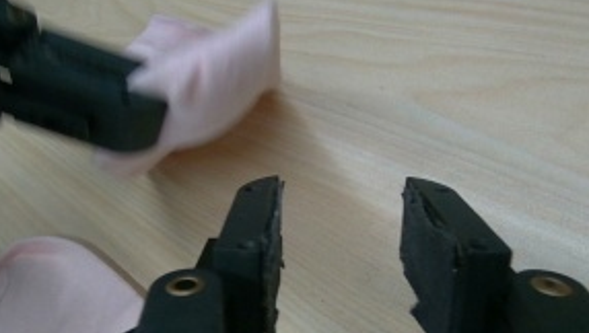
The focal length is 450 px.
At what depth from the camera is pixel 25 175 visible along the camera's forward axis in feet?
0.892

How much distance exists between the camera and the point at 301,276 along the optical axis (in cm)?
16.8

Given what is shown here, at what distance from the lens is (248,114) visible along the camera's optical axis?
0.226 meters

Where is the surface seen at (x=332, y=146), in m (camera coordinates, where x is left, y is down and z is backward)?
(-0.017, -0.008, -0.195)

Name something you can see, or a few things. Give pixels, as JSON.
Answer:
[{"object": "lifted sock", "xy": [213, 68]}]

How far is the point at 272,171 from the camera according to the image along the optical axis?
0.201 meters

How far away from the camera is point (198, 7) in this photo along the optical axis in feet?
0.969

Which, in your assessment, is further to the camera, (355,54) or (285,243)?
(355,54)

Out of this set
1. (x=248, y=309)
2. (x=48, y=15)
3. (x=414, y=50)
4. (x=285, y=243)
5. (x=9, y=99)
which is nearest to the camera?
(x=248, y=309)

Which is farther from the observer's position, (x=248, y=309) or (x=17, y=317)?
(x=17, y=317)

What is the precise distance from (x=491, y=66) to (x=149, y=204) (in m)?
0.167

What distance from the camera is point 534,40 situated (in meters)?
0.185

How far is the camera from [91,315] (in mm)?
191

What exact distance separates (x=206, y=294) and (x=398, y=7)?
20.1cm

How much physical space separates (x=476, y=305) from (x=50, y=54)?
0.433ft

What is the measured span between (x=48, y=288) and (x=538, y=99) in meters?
0.230

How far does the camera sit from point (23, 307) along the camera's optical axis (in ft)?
0.695

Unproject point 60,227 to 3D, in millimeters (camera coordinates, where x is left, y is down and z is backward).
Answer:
(123, 32, -236)
